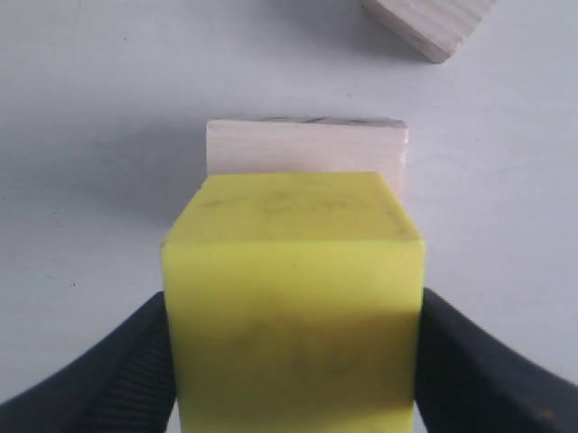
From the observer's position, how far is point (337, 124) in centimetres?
17.4

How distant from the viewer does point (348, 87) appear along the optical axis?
245 millimetres

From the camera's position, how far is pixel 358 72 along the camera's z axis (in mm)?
242

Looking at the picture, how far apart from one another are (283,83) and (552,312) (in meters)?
0.19

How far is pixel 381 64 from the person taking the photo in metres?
0.24

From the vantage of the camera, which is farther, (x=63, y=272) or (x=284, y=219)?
(x=63, y=272)

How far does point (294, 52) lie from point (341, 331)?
0.19m

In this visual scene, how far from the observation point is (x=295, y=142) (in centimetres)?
17.5

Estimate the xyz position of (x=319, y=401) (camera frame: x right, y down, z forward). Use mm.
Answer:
(5, 31, 69)

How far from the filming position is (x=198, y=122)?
0.888 ft

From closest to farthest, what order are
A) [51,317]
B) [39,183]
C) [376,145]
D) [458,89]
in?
[376,145] < [458,89] < [39,183] < [51,317]

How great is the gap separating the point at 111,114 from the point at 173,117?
1.69 inches

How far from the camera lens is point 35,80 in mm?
292

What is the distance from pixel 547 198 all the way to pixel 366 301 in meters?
0.18

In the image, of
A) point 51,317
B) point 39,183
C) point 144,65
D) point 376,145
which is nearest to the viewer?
point 376,145

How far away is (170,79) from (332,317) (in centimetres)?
21.5

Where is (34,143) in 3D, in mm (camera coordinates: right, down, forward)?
(-170, -38, 303)

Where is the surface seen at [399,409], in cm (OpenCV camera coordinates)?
(1.6, 3.1, 6.6)

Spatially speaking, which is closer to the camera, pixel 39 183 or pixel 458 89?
pixel 458 89

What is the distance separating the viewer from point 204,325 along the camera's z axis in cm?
9.6

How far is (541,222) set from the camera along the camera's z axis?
0.23 m

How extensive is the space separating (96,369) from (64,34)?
0.865 ft

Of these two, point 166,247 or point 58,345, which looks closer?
point 166,247
